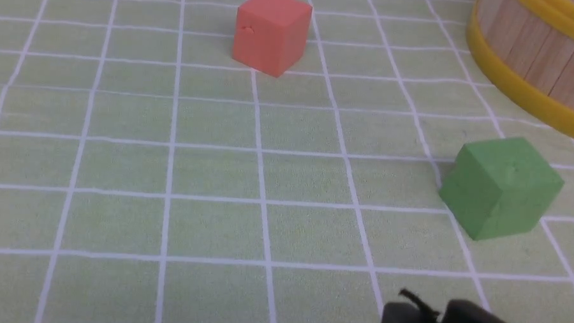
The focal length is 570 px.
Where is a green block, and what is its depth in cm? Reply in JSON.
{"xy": [502, 186], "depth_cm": 26.1}
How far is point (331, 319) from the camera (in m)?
0.243
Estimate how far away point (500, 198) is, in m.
0.263
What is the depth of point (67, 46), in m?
0.374
